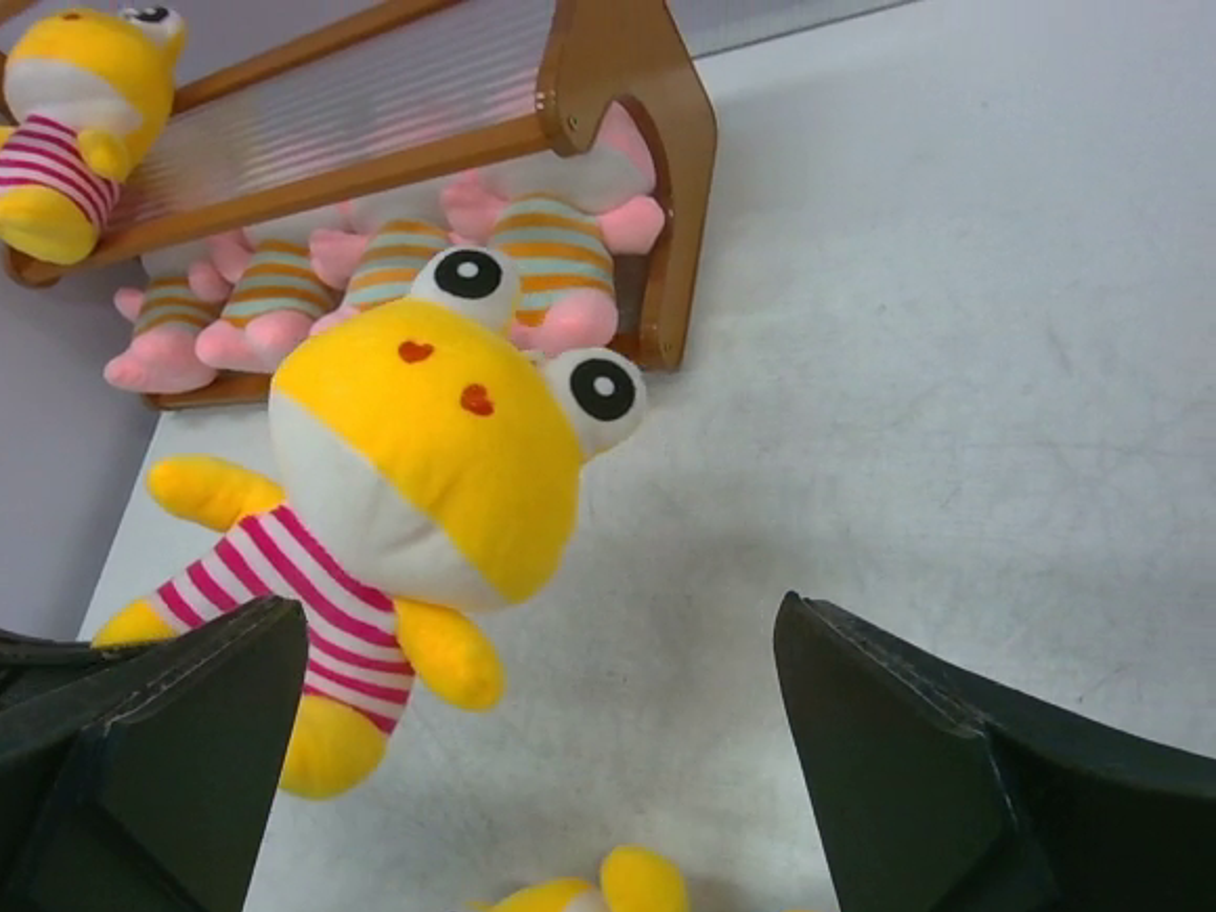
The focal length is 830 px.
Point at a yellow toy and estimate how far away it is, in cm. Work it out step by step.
Location: (91, 82)
Edges: (4, 83), (139, 160)
Span in the image = √((139 - 4)² + (160 - 83)²) = 155 px
Real span ≈ 9.8 cm
Distance from the camera = focal length · real span / span in the image = 830 · 9.8 / 155 = 52.5 cm
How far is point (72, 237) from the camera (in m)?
0.540
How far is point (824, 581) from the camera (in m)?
0.396
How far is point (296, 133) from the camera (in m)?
0.507
